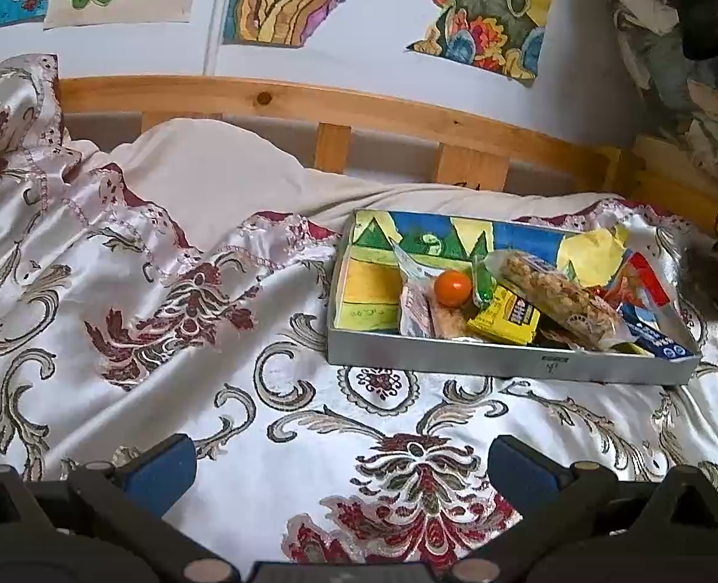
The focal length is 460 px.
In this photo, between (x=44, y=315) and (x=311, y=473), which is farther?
(x=44, y=315)

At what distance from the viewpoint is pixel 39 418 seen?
0.19 meters

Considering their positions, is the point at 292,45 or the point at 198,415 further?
the point at 292,45

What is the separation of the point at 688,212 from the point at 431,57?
481mm

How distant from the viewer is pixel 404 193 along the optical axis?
60.0 centimetres

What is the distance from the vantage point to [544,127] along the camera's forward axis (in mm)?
746

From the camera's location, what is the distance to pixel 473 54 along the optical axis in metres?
0.68

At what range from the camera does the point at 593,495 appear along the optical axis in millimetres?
75

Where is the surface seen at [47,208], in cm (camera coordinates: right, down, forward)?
(-30.8, -8.9, 37.4)

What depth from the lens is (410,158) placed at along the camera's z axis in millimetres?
689

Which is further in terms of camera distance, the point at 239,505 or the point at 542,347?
the point at 542,347

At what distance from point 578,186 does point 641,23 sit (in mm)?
324

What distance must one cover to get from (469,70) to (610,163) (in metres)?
0.30

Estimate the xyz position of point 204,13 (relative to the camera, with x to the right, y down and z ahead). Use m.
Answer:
(-0.231, -0.434, 0.582)

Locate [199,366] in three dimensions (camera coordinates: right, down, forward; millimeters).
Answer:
(-102, 47, 278)

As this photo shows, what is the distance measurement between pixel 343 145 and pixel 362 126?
0.130 feet

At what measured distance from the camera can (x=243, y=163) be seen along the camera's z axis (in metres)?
0.56

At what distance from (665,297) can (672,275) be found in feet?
0.41

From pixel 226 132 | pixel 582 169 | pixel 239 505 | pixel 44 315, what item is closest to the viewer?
pixel 239 505

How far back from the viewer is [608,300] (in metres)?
0.39

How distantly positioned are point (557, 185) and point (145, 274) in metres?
0.67

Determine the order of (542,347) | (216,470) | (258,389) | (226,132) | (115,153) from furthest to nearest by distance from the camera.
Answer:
(226,132) > (115,153) > (542,347) > (258,389) > (216,470)

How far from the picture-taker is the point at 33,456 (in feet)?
0.55
